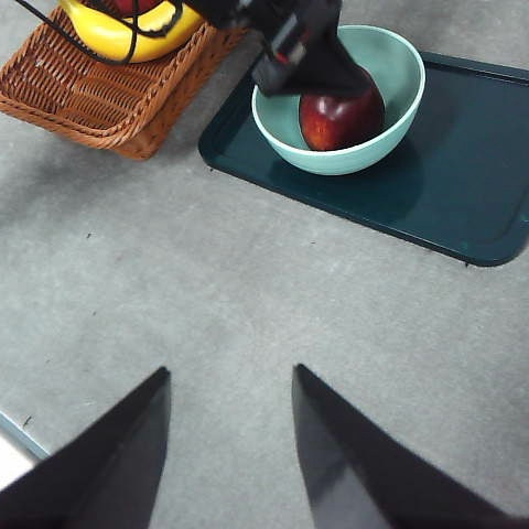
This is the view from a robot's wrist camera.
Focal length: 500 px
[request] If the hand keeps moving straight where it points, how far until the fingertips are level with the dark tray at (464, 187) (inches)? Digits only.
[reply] 9.4
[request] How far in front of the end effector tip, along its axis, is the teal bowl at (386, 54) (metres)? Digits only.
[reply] 0.291
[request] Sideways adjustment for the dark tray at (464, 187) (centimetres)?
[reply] 16.4 to the right
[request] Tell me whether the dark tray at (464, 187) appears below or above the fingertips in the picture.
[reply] above
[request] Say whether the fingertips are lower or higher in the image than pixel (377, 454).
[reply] higher
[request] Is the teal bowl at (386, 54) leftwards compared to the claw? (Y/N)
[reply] N
